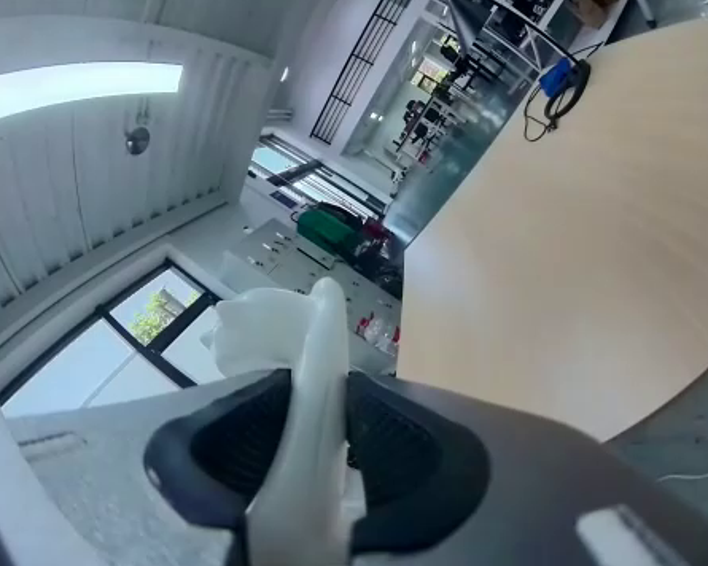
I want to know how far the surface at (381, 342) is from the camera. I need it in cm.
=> The depth is 254.7 centimeters.
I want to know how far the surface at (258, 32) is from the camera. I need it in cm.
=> The depth is 151.8 centimeters.
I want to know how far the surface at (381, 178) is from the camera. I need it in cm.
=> The depth is 525.7 centimeters.
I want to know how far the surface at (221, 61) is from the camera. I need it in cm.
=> The depth is 154.6 centimeters.
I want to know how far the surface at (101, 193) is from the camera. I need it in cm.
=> The depth is 134.3 centimeters.
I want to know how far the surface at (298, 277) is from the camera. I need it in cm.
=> The depth is 250.3 centimeters.
